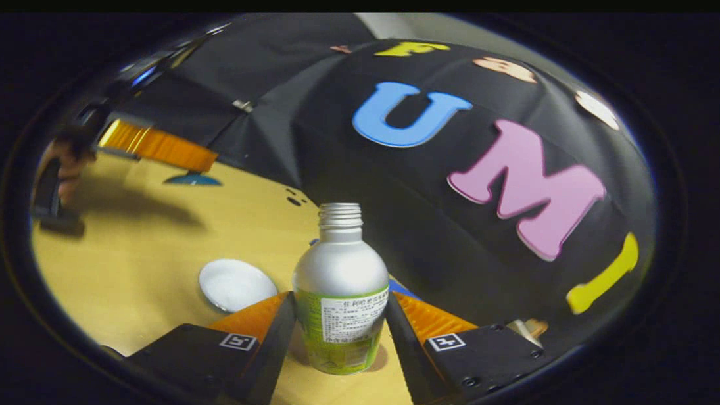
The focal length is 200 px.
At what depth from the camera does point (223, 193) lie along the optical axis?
0.36 meters

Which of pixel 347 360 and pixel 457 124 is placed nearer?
pixel 347 360

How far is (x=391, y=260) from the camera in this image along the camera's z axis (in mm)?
520

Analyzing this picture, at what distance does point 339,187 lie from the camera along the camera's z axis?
62.2 cm

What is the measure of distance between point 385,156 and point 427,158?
4.71 inches

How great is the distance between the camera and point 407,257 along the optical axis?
0.50m

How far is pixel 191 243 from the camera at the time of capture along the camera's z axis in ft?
0.58

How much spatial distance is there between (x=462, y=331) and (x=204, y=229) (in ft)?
1.06

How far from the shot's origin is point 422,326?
85mm

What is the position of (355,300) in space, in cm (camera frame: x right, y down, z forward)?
(-0.2, 6.2, 10.0)

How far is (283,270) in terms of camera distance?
26.3 cm

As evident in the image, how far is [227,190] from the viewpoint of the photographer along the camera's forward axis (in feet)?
1.27

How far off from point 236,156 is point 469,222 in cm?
78.7

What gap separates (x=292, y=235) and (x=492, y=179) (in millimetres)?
484

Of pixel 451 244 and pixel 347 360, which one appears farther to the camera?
pixel 451 244

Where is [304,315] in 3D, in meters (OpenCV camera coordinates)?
(-0.035, 0.082, 0.105)

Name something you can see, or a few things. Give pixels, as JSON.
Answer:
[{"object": "water bottle", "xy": [340, 293]}, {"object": "teacup", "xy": [236, 285]}, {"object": "wooden table", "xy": [137, 280]}]
